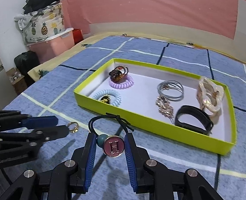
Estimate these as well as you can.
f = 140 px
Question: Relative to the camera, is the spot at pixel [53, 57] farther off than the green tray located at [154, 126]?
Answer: Yes

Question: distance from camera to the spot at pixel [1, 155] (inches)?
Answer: 3.0 inches, roughly.

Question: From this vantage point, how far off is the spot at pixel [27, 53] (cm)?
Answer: That's 120.8 centimetres.

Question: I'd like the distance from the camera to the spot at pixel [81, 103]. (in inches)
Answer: About 9.3 inches.

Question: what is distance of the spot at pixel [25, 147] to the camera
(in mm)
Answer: Looks like 97 millimetres.

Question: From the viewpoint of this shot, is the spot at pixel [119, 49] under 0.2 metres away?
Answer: No

